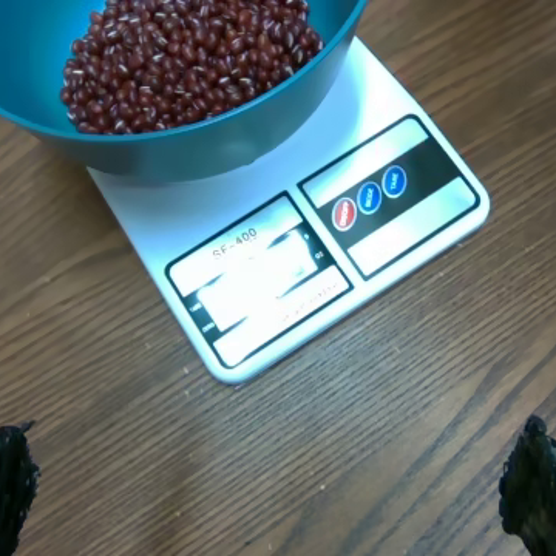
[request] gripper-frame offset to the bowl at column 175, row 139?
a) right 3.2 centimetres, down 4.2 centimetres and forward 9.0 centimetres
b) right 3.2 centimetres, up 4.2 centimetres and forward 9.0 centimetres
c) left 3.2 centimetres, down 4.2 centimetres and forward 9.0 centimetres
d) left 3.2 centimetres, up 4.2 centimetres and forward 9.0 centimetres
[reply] d)
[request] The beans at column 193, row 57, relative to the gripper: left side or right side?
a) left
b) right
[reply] a)
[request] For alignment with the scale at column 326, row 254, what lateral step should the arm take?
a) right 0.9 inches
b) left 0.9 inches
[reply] a)
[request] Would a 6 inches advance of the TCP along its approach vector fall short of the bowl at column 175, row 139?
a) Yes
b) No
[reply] b)
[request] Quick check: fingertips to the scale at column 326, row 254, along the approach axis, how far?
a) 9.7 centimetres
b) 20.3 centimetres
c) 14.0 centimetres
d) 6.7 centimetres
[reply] c)
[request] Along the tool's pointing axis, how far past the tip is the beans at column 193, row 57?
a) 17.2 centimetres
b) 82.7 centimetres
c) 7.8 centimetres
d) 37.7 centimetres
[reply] a)
